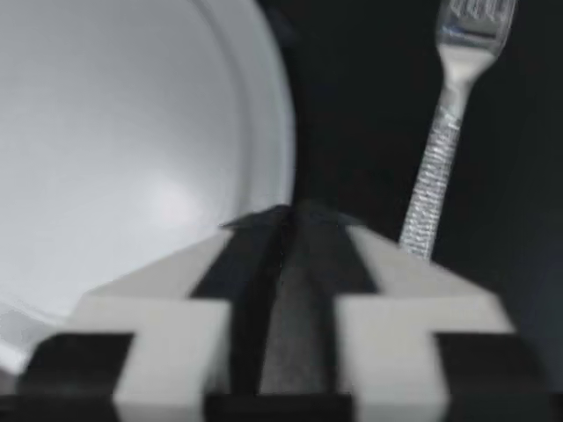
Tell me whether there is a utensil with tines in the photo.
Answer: Yes, there is a utensil with tines at the upper right.
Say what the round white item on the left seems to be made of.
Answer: It seems to be made of smooth plastic or glazed ceramic.
Which is at less depth: pixel (16,261) or the plate seen at (265,105)?
Answer: The plate seen at (265,105).
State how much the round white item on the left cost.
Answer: I can't tell from the photo how much it cost.
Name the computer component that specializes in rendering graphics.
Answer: The GPU (graphics processing unit)
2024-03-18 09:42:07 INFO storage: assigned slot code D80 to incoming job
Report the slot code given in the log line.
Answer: The slot code in the log line is D80.
